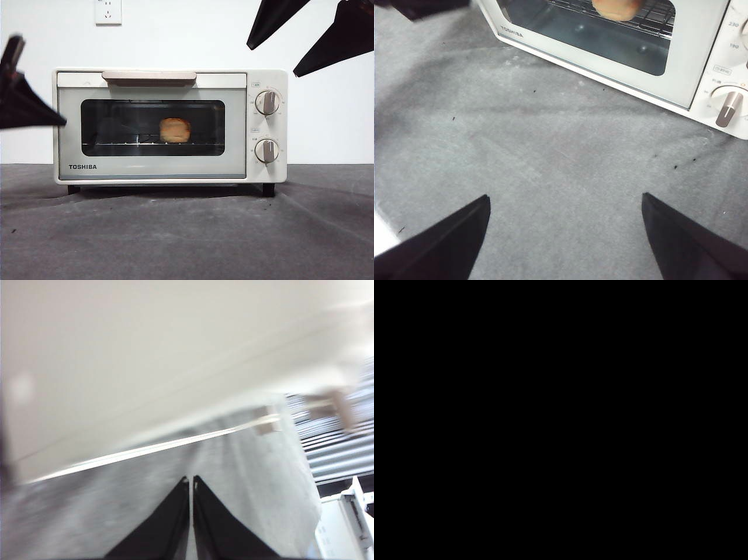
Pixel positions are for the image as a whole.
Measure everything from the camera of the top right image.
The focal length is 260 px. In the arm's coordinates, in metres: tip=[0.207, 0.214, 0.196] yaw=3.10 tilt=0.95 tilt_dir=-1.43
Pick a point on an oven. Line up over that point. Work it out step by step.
Oven: at (689, 64)
Spot straight below the gripper: (608, 256)
Offset right in the image ≈ 0.093 m
Offset up in the image ≈ 0.137 m
Image right, in the arm's axes = (cos(yaw), sin(yaw)) = (cos(3.10), sin(3.10)) = (-0.999, 0.042)
Image up, in the arm's axes = (-sin(yaw), cos(yaw)) = (-0.042, -0.999)
Move = offset right * image right + offset up * image up = 0.093 * (-0.999, 0.042) + 0.137 * (-0.042, -0.999) = (-0.099, -0.133) m
New position = tip + move = (0.207, 0.214) + (-0.099, -0.133) = (0.108, 0.081) m
Distance to move = sqrt((-0.099)^2 + (-0.133)^2) = 0.166 m
Lined up to begin with (within 0.02 m)? 0.166 >= 0.02, so no
